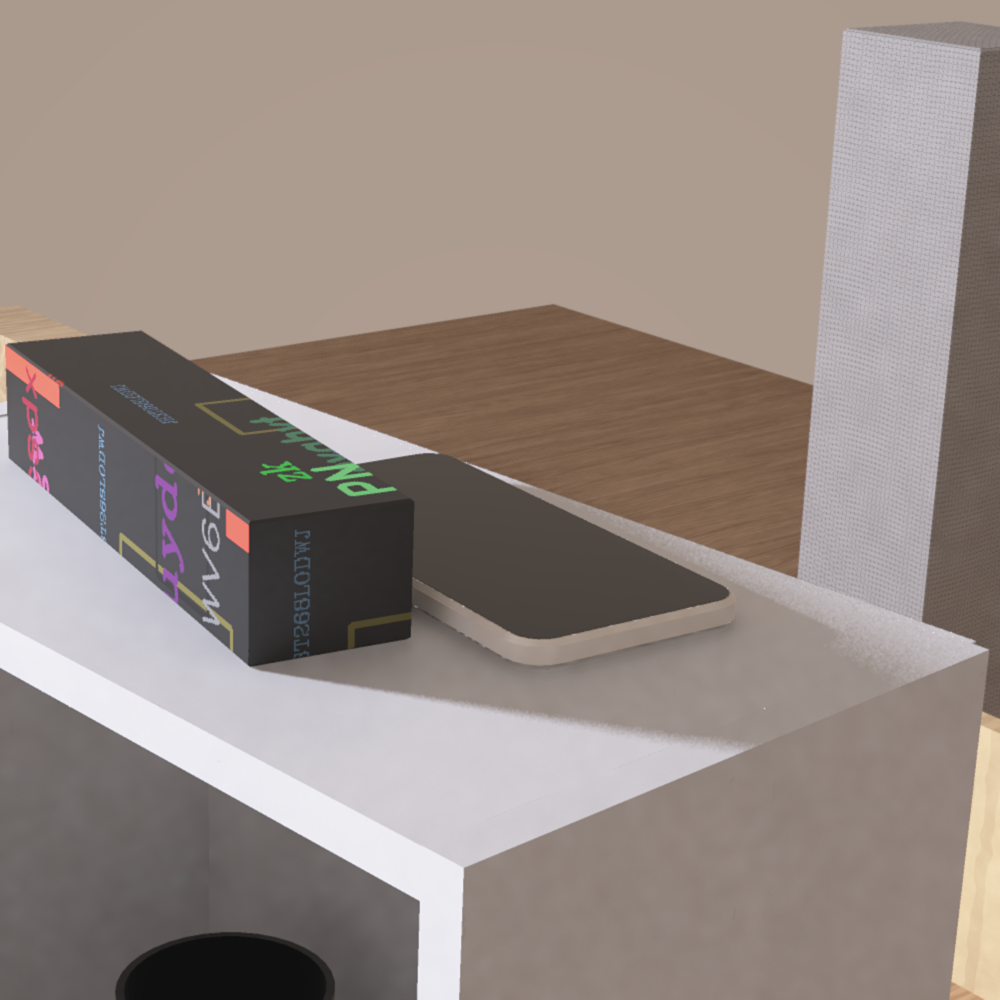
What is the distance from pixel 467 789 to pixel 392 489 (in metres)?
0.11

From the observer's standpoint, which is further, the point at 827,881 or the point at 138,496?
the point at 138,496

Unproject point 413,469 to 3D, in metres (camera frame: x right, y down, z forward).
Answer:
(-0.028, -0.010, 0.714)

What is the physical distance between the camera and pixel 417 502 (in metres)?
0.68

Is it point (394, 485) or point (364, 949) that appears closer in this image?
point (394, 485)

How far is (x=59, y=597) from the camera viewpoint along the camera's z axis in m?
0.62

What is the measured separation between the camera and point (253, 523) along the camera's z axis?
56.3 cm

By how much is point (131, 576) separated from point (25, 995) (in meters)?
0.29

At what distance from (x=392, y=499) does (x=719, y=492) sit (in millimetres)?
4802

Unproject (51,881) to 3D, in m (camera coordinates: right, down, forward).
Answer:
(-0.171, 0.146, 0.851)

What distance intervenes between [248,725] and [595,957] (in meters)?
0.10

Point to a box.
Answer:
(213,496)

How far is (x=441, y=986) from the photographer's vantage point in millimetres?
488

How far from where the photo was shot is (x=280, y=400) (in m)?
0.81

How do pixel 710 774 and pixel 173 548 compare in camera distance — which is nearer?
pixel 710 774

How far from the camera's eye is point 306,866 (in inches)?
33.72

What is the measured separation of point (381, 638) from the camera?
59.3cm

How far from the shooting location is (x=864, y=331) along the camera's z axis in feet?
11.45
